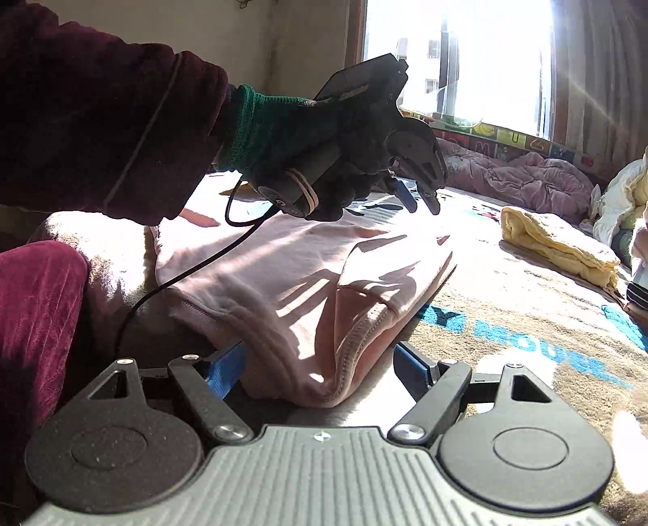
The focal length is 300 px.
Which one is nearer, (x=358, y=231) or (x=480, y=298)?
(x=480, y=298)

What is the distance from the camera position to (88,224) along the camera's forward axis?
0.408 metres

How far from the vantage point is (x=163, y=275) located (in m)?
0.264

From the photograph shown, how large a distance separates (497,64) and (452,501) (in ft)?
6.913

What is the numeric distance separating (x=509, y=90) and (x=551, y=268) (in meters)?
1.633

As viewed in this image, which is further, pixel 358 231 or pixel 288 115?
pixel 358 231

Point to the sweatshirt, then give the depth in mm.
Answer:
(292, 283), 280 mm

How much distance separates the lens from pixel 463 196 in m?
1.089

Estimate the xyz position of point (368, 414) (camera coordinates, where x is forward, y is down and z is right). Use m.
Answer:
(0.159, 0.080, 0.029)

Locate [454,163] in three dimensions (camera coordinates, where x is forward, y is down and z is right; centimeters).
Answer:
(143.0, -59.8, 72.8)

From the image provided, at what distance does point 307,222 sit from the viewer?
44.8 cm

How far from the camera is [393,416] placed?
15.8cm

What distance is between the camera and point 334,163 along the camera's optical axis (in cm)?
23.9

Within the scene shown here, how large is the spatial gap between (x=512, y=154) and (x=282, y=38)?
197.7 cm

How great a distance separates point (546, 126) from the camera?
1274 millimetres

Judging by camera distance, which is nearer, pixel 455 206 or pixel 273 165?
pixel 273 165

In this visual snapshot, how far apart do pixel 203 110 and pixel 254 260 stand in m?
0.173

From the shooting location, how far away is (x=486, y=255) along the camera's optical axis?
0.430 meters
